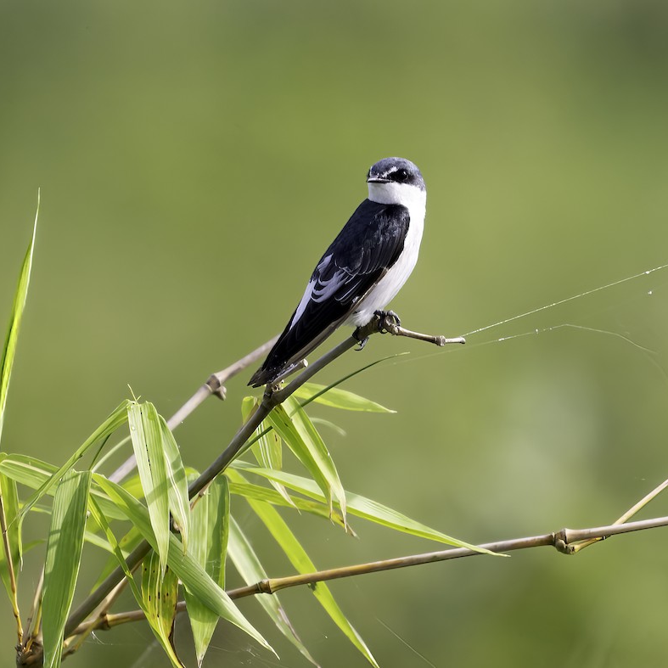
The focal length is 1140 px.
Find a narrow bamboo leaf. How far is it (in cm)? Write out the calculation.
Position in the image: (363, 508)
Edges: (235, 462), (506, 555)
Apparent size = sqrt((506 - 235)**2 + (555 - 462)**2) = 287 px
Physical size ~ 13.5 cm
Depth = focal length * physical size / apparent size = 1140 * 13.5 / 287 = 53.6 cm
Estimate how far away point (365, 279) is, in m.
0.61
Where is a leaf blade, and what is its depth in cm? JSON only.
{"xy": [14, 340], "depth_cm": 53.8}
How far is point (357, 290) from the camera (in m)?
0.60
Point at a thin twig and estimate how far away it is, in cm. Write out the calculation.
Position in the image: (229, 457)
Edges: (64, 631), (376, 316)
Apparent size = sqrt((376 - 64)**2 + (631 - 316)**2) = 443 px
Physical size ~ 19.1 cm
Depth = focal length * physical size / apparent size = 1140 * 19.1 / 443 = 49.2 cm
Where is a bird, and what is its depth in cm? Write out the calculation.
Position in the image: (356, 266)
Edges: (260, 386), (418, 170)
Apparent size = sqrt((418 - 260)**2 + (386 - 170)**2) = 268 px
Physical size ~ 14.8 cm
Depth = focal length * physical size / apparent size = 1140 * 14.8 / 268 = 63.0 cm
